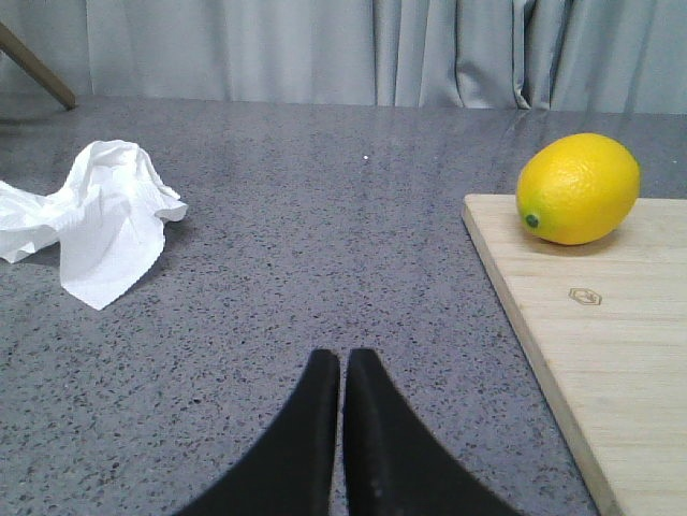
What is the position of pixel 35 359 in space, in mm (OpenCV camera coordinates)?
(-154, 62, 268)

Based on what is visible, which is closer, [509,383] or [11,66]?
[509,383]

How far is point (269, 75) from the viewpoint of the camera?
70.5 cm

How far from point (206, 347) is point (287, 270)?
3.35 inches

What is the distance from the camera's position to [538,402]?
0.251 m

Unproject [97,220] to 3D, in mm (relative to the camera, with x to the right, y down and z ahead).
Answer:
(-158, -10, 340)

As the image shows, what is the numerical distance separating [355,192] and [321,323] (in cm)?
18.4

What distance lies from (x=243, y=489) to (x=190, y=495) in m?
0.161

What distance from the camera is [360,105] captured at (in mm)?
711

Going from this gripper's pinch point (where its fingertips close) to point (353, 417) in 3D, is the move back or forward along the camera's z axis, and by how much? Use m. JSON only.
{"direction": "back", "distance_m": 0.020}

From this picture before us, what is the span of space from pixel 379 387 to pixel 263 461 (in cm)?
2.9

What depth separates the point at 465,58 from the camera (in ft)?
2.267

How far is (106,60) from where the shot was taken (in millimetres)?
689

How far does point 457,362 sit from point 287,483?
218mm

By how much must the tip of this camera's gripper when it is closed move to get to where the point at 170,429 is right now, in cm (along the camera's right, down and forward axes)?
(-7.5, 5.1, 11.5)

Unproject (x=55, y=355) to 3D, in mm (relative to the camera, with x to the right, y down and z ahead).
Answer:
(-147, 60, 271)

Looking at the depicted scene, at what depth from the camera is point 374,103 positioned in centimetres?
72.0

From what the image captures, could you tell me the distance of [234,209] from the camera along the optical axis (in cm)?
42.5

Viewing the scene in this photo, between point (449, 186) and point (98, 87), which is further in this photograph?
point (98, 87)

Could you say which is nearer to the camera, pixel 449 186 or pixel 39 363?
pixel 39 363

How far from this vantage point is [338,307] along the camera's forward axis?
0.312 metres

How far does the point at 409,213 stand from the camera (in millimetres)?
426

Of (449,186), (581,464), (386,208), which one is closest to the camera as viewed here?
(581,464)

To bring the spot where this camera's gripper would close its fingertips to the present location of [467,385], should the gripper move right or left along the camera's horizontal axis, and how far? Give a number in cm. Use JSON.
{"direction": "right", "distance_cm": 6.1}

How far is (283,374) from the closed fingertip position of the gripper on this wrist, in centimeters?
15.3

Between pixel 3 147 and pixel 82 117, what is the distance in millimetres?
110

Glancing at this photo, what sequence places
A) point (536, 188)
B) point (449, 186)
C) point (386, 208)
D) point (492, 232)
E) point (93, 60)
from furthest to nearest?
point (93, 60)
point (449, 186)
point (386, 208)
point (492, 232)
point (536, 188)
